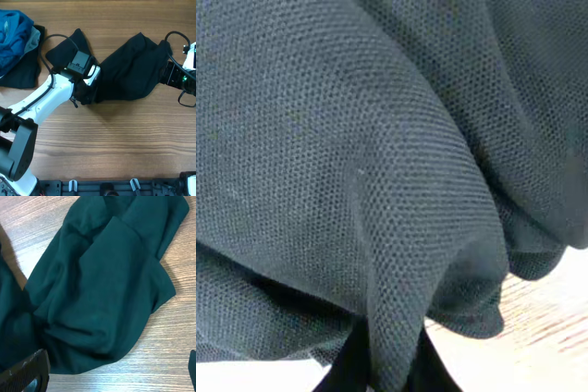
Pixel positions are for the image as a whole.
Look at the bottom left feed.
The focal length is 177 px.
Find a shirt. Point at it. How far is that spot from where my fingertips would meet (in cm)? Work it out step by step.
Where the fingertips would meet: pixel (122, 358), depth ≈ 9.5 cm
Shirt: pixel (86, 288), depth ≈ 26.8 cm
Ahead = object depth - fingertip depth = 26.8 - 9.5 = 17.3 cm
Right of the fingertips ≈ -5.5 cm
Down from the fingertips ≈ -4.3 cm
Distance = sqrt(ahead^2 + right^2 + down^2) = sqrt(17.3^2 + (-5.5)^2 + (-4.3)^2) = 18.7 cm
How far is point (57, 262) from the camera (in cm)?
28.8
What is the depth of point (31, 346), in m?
0.266
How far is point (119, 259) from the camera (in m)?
0.249
